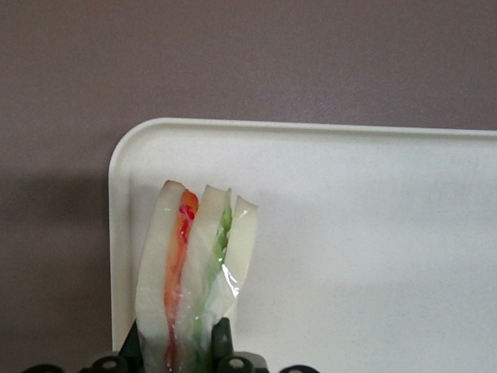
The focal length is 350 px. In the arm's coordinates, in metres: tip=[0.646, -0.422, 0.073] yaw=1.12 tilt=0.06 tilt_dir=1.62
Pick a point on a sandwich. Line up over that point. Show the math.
Sandwich: pixel (189, 282)
Going straight down, the gripper lands at: (183, 336)
Error right in the picture ≈ 0.003 m
Error up in the picture ≈ 0.033 m
Picture right, in the arm's axes = (cos(yaw), sin(yaw)) = (cos(1.12), sin(1.12)) = (0.436, 0.900)
Picture up, in the arm's axes = (-sin(yaw), cos(yaw)) = (-0.900, 0.436)
Move = error right × picture right + error up × picture up = 0.003 × (0.436, 0.900) + 0.033 × (-0.900, 0.436) = (-0.028, 0.017) m
New position = tip + move = (0.646, -0.422) + (-0.028, 0.017) = (0.618, -0.405) m
Distance to move = √((-0.028)² + 0.017²) = 0.033 m
Lined up to begin with (within 0.02 m)? 0.033 ≥ 0.02, so no
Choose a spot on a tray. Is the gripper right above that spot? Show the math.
Tray: pixel (352, 227)
Going straight down, the gripper lands at: (183, 336)
Error right in the picture ≈ 0.109 m
Error up in the picture ≈ 0.038 m
Picture right, in the arm's axes = (cos(yaw), sin(yaw)) = (cos(1.12), sin(1.12)) = (0.436, 0.900)
Picture up, in the arm's axes = (-sin(yaw), cos(yaw)) = (-0.900, 0.436)
Move = error right × picture right + error up × picture up = 0.109 × (0.436, 0.900) + 0.038 × (-0.900, 0.436) = (0.013, 0.115) m
New position = tip + move = (0.646, -0.422) + (0.013, 0.115) = (0.659, -0.307) m
Distance to move = √(0.013² + 0.115²) = 0.116 m
Lined up (within 0.02 m)? 0.116 ≥ 0.02, so no
